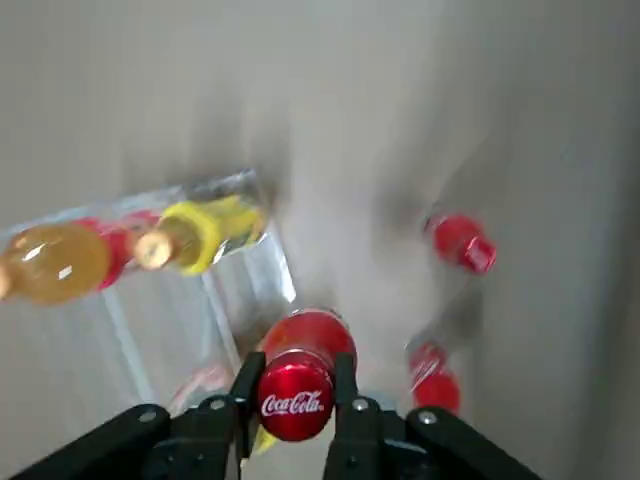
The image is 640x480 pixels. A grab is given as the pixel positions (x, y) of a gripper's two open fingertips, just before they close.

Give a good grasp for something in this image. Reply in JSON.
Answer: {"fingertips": [[403, 394], [466, 384]]}

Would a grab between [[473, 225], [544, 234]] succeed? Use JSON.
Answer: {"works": false, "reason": "finger_hits_object"}

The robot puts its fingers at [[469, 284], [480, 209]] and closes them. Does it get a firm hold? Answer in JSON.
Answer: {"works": true}

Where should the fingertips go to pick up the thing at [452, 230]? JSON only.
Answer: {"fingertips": [[444, 266], [485, 222]]}

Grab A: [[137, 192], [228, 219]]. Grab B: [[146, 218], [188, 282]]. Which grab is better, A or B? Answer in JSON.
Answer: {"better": "B", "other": "slips"}

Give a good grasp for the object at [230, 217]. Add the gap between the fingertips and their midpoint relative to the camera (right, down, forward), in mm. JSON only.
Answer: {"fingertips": [[136, 221], [211, 270]], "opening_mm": 82, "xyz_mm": [-133, 0, 348]}

